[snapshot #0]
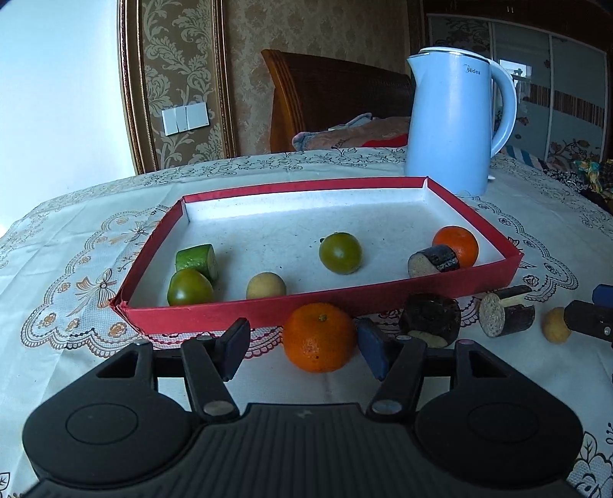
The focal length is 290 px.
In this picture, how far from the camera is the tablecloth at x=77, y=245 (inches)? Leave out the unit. 12.1
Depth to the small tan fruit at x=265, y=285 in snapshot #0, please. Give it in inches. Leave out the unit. 7.6
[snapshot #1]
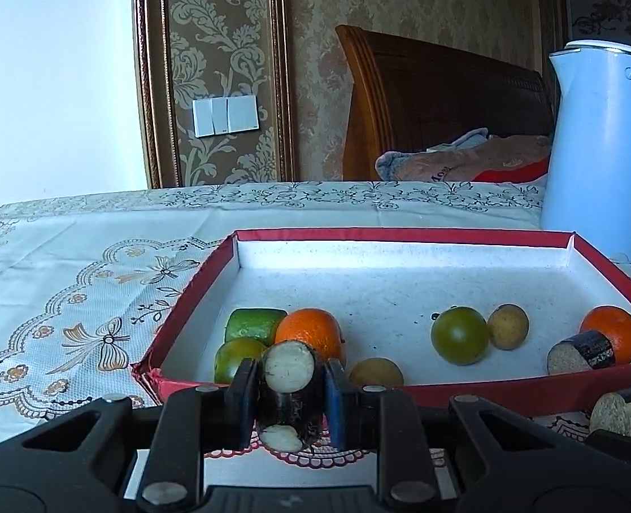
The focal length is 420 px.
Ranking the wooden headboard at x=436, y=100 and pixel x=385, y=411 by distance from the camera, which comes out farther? wooden headboard at x=436, y=100
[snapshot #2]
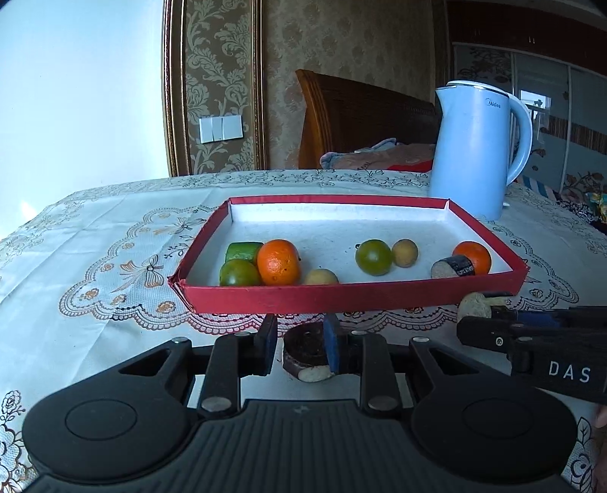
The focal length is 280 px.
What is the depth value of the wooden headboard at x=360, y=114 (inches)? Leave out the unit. 55.0
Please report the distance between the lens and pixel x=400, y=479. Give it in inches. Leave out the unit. 1.4
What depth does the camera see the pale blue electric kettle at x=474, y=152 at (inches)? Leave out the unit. 14.9
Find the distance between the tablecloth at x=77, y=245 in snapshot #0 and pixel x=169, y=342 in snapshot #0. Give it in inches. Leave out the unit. 10.5
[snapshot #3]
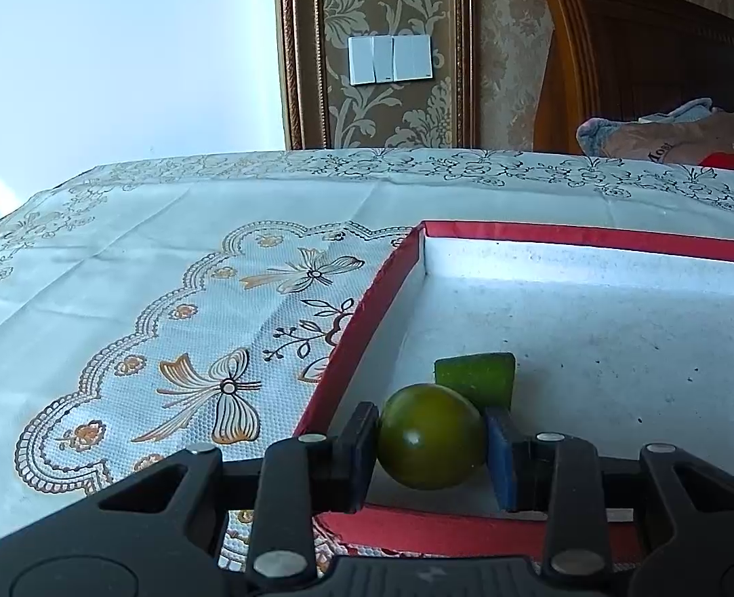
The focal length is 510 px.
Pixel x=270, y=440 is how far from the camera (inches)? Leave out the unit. 7.8
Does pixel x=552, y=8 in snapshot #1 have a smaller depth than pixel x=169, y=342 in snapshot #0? No
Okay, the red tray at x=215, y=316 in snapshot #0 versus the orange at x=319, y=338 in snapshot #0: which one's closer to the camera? orange
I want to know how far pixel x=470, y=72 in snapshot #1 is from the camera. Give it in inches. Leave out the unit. 63.0
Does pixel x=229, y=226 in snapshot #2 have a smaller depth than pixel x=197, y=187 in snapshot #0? Yes
